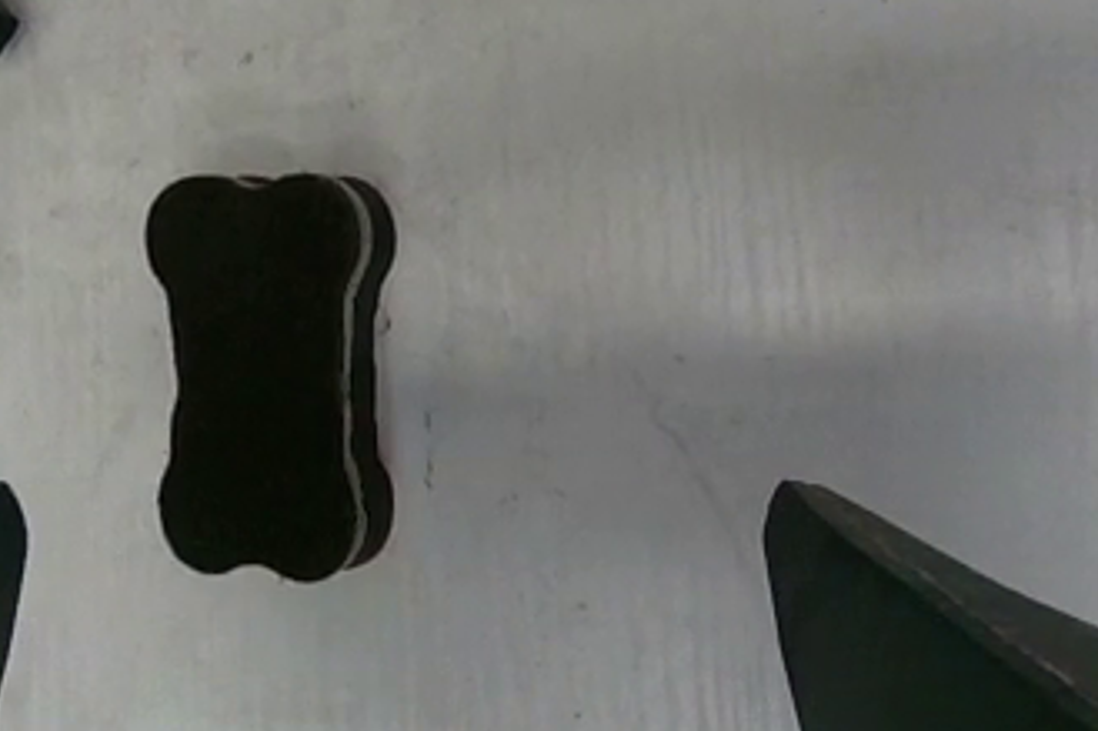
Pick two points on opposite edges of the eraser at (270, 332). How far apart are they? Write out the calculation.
Real size ≈ 6.8 cm
Opposite edges: (270, 178), (270, 569)
Size in the image = 569 - 178 = 391 px
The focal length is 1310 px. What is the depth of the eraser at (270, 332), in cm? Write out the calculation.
Depth = focal length * real size / size in the image = 1310 * 6.8 / 391 = 22.8 cm
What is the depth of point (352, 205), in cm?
22.1
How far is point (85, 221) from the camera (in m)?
0.26
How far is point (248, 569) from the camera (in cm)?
25.0
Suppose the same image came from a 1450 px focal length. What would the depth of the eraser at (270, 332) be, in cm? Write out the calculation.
Depth = focal length * real size / size in the image = 1450 * 6.8 / 391 = 25.2 cm
